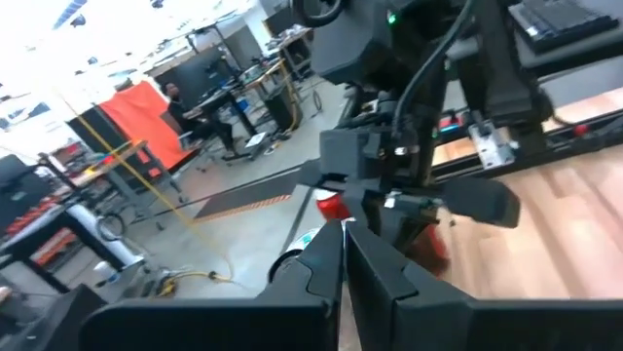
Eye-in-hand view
So how far away from us is pixel (275, 212) in this picture, in m? Roughly is fine. -> 2.8
what depth is pixel (562, 141) at
(in m) Roughly is fine. -> 0.6
Tell me how far it is between pixel (346, 54) and pixel (275, 212). (in m) Roughly is fine. -> 2.7
Between pixel (346, 54) and pixel (213, 193), which is at greater depth? -> pixel (213, 193)
I'd like the distance from the camera to pixel (240, 248). (in m) Roughly is fine. -> 2.6
what depth is pixel (215, 193) at
(in m) Roughly is fine. -> 4.0
